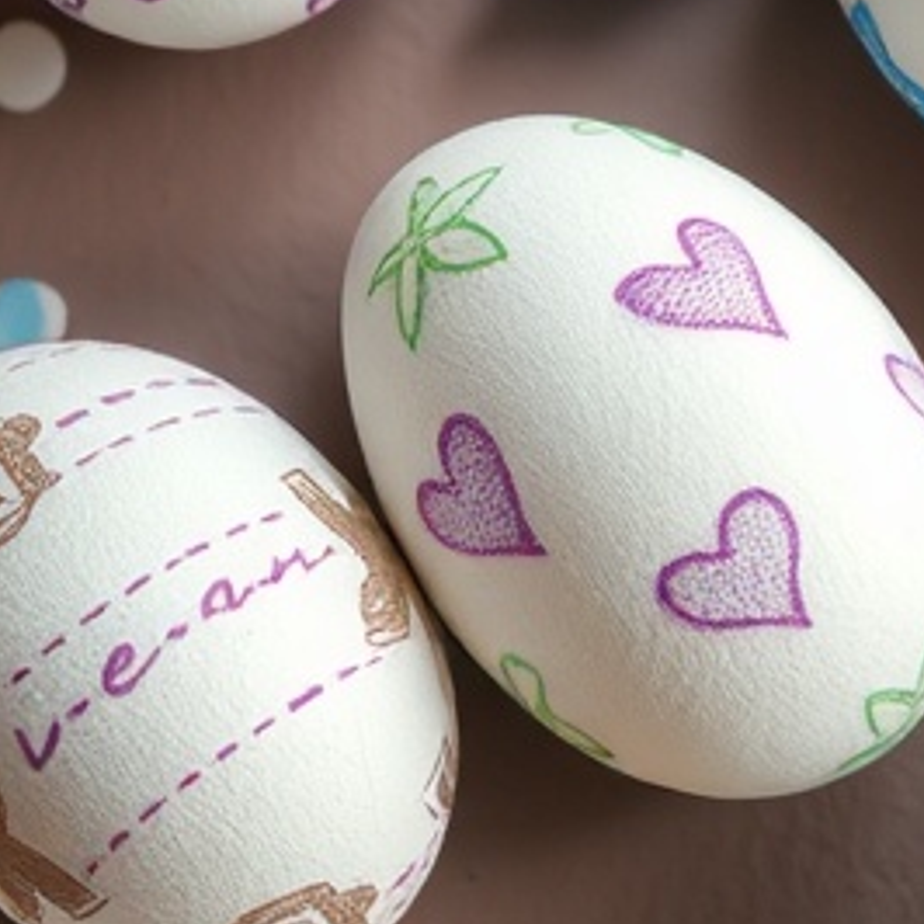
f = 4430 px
Input: Find the depth of the egg with purple heart drawing at (658, 453).
(A) 34 centimeters
(B) 88 centimeters
(C) 55 centimeters
Output: A
Input: Can I get the width of the egg with purple heart drawing at (658, 453)?
(A) 4 centimeters
(B) 6 centimeters
(C) 9 centimeters
(D) 3 centimeters
Output: A
Input: How big is the egg with purple heart drawing at (658, 453) along its longest side?
(A) 43 centimeters
(B) 11 centimeters
(C) 6 centimeters
(D) 22 centimeters
Output: C
